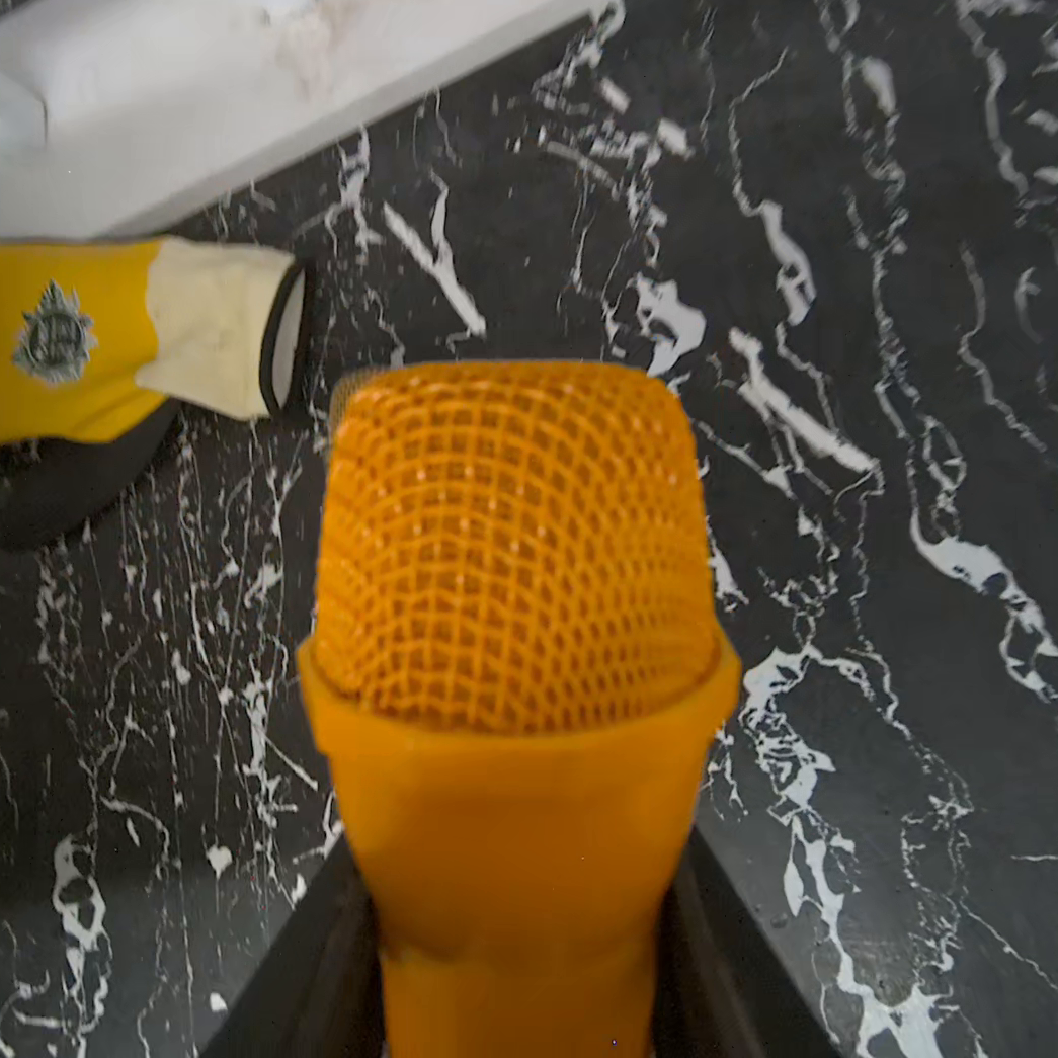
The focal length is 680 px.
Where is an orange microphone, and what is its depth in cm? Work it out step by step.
Pixel: (521, 667)
Opposite edges: (308, 710), (731, 710)
Size in pixels = 731 - 308 = 423 px
Real size ≈ 4.6 cm
Depth = focal length · real size / size in pixels = 680 · 4.6 / 423 = 7.4 cm
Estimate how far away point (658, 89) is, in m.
0.310
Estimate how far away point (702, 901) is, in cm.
7.5
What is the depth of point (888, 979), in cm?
23.4
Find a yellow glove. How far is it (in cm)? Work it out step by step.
Pixel: (102, 330)
Opposite edges: (78, 244), (100, 443)
Size in pixels = √((100 - 78)² + (443 - 244)²) = 200 px
Real size ≈ 9.0 cm
Depth = focal length · real size / size in pixels = 680 · 9.0 / 200 = 30.6 cm
